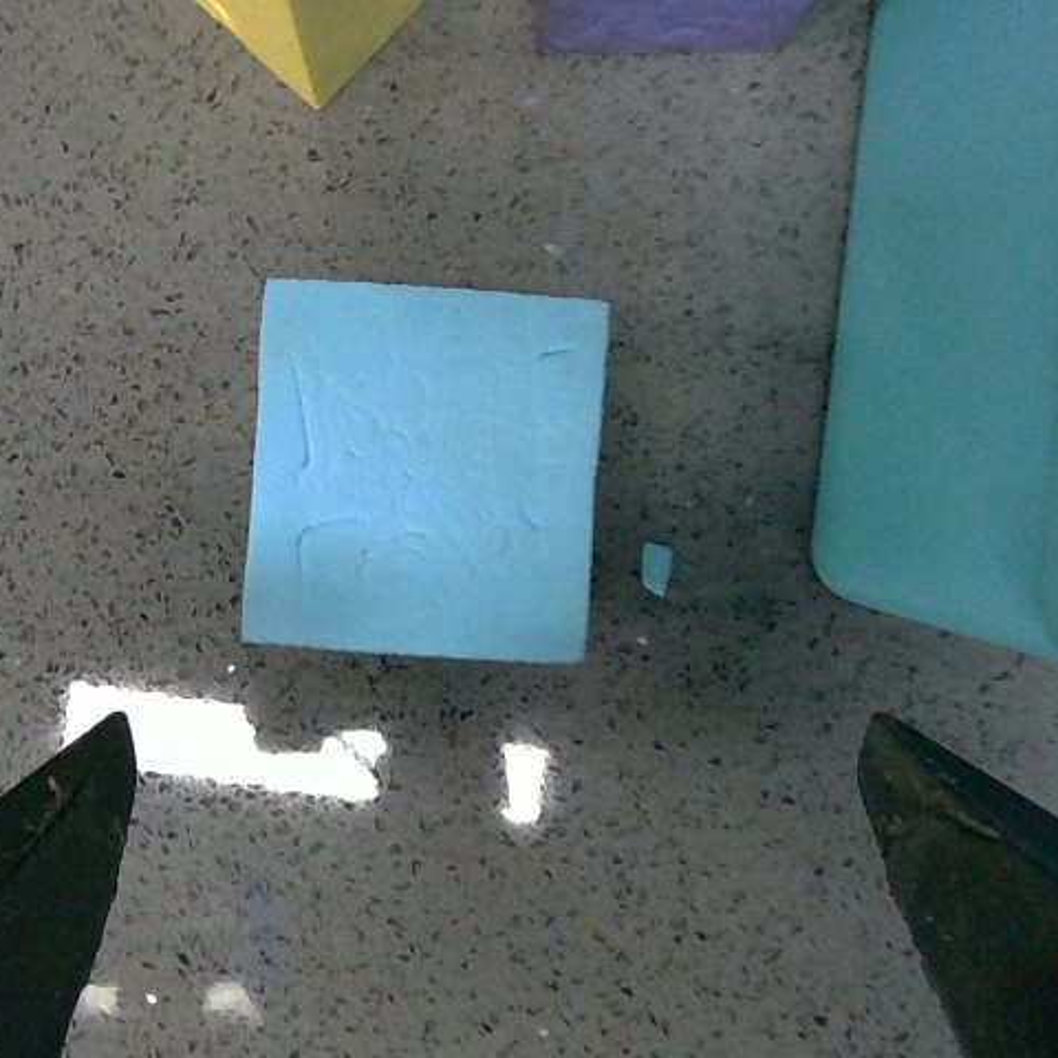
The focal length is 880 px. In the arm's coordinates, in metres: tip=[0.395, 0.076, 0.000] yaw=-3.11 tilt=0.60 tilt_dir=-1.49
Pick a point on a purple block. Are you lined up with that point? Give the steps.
Purple block: pixel (563, 34)
Where the gripper would land if lowered vertically: (455, 673)
Gap right in the picture: about 0.021 m
Gap up in the picture: about 0.141 m
Picture right, in the arm's axes = (cos(yaw), sin(yaw)) = (cos(-3.11), sin(-3.11)) = (-1.000, -0.032)
Picture up, in the arm's axes = (-sin(yaw), cos(yaw)) = (0.032, -1.000)
Move = gap right * picture right + gap up * picture up = 0.021 * (-1.000, -0.032) + 0.141 * (0.032, -1.000) = (-0.016, -0.142) m
Goal = tip + move = (0.395, 0.076) + (-0.016, -0.142) = (0.379, -0.066) m
Distance to move = sqrt((-0.016)^2 + (-0.142)^2) = 0.143 m
Lined up (within 0.02 m)? 0.143 >= 0.02, so no
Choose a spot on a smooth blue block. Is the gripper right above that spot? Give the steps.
Smooth blue block: pixel (430, 417)
Where the gripper would land if lowered vertically: (455, 673)
Gap right in the picture: about -0.006 m
Gap up in the picture: about 0.046 m
Picture right, in the arm's axes = (cos(yaw), sin(yaw)) = (cos(-3.11), sin(-3.11)) = (-1.000, -0.032)
Picture up, in the arm's axes = (-sin(yaw), cos(yaw)) = (0.032, -1.000)
Move = gap right * picture right + gap up * picture up = -0.006 * (-1.000, -0.032) + 0.046 * (0.032, -1.000) = (0.007, -0.046) m
Goal = tip + move = (0.395, 0.076) + (0.007, -0.046) = (0.402, 0.030) m
Distance to move = sqrt(0.007^2 + (-0.046)^2) = 0.047 m
Lined up (within 0.02 m)? 0.047 >= 0.02, so no
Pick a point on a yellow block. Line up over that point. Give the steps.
Yellow block: pixel (311, 42)
Where the gripper would land if lowered vertically: (455, 673)
Gap right in the picture: about -0.032 m
Gap up in the picture: about 0.129 m
Picture right, in the arm's axes = (cos(yaw), sin(yaw)) = (cos(-3.11), sin(-3.11)) = (-1.000, -0.032)
Picture up, in the arm's axes = (-sin(yaw), cos(yaw)) = (0.032, -1.000)
Move = gap right * picture right + gap up * picture up = -0.032 * (-1.000, -0.032) + 0.129 * (0.032, -1.000) = (0.036, -0.128) m
Goal = tip + move = (0.395, 0.076) + (0.036, -0.128) = (0.431, -0.052) m
Distance to move = sqrt(0.036^2 + (-0.128)^2) = 0.133 m
Lined up already (within 0.02 m)? 0.133 >= 0.02, so no
